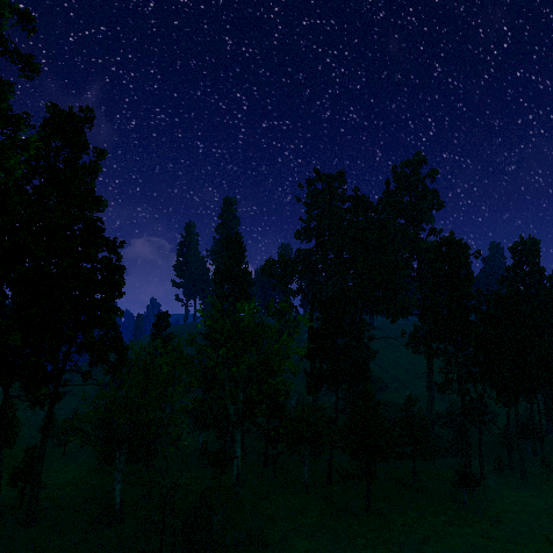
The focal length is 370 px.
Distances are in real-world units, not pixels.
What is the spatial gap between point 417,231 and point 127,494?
204 feet

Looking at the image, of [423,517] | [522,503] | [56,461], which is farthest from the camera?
[56,461]

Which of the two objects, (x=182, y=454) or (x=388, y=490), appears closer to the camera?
(x=388, y=490)

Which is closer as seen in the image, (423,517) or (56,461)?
(423,517)

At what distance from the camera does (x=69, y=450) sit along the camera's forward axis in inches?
2674

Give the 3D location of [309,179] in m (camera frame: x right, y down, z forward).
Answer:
(7.26, -19.36, 74.96)

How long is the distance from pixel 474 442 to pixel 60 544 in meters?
70.3

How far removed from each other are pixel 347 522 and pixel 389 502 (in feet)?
24.5

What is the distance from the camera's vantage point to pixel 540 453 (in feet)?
204

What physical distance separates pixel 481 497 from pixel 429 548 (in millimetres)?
16756

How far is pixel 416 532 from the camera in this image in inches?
1437

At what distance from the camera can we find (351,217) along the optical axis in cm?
7517

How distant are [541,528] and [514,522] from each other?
286 centimetres

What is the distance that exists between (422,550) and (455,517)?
9.83m

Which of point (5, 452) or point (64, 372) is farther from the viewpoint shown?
point (5, 452)

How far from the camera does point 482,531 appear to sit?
36.8 meters

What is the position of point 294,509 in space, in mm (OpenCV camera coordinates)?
(2221, 25267, 39154)

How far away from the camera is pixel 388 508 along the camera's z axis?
41.0 metres

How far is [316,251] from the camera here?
73.3 metres

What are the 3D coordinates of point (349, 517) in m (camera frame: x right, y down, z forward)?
(8.20, 26.42, 38.89)

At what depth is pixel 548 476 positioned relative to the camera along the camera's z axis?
173ft

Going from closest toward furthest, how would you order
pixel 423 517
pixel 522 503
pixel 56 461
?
pixel 423 517 → pixel 522 503 → pixel 56 461

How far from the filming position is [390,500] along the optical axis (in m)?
42.9
